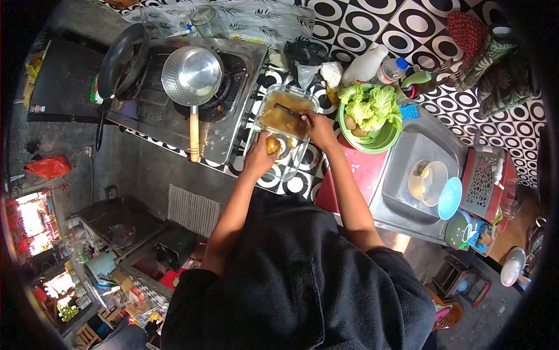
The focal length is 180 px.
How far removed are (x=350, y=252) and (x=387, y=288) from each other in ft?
0.325

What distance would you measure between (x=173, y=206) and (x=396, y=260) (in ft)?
5.781

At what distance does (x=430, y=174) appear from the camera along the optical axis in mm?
533

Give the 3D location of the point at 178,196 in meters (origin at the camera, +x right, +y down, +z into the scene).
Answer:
(-0.937, 0.257, 1.483)

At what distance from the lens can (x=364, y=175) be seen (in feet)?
1.871

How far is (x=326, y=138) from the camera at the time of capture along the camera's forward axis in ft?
1.471

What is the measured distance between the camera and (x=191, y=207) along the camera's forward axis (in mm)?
1487

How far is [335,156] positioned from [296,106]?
22.9 cm

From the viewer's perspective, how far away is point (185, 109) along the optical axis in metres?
0.463

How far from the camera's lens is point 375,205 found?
0.587 metres

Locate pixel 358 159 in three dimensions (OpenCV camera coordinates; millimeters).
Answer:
(273, -33, 569)

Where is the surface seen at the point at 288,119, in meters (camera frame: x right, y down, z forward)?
(0.032, -0.159, 0.560)

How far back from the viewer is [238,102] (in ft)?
1.522

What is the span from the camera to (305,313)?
151 mm

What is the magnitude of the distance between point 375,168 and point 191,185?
1432mm

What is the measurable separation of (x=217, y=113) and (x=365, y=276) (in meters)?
0.501

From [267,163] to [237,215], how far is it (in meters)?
0.156

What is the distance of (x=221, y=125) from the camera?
47.3 cm
